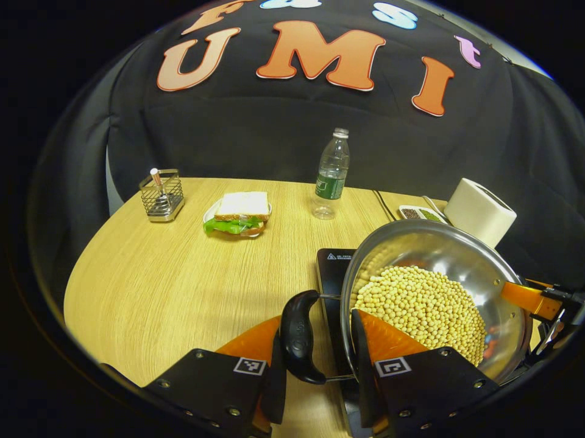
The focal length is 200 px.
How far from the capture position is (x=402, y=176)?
0.591 meters

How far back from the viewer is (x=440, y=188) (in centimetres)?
57.6

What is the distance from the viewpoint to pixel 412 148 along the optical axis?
1.686ft

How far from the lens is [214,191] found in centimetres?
53.1

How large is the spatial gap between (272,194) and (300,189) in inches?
3.67

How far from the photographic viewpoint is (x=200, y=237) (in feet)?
1.190

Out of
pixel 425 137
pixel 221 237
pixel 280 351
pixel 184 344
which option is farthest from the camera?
pixel 425 137

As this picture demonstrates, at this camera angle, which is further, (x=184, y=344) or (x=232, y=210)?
(x=232, y=210)

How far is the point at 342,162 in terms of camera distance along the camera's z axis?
362 mm

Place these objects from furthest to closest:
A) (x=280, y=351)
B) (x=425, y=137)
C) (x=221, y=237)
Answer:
(x=425, y=137) → (x=221, y=237) → (x=280, y=351)

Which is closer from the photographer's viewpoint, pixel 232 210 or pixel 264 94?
pixel 232 210

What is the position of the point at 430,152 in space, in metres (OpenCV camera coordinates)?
(0.453, -0.263, 0.499)

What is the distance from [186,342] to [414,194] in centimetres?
80.3

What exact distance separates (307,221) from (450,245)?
0.983ft

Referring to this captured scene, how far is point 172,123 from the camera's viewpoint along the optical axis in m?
0.531

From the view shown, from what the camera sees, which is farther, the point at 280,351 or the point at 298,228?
the point at 298,228

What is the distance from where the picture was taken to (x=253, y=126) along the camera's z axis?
55.3 cm

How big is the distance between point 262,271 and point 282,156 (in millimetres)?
455

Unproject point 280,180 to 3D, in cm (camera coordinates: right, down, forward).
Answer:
(-4.4, -15.4, 67.4)

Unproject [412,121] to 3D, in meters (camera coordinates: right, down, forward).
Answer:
(0.360, -0.356, 0.454)

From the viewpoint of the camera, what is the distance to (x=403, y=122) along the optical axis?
468 millimetres

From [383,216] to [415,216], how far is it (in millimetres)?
85

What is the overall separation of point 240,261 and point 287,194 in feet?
0.941
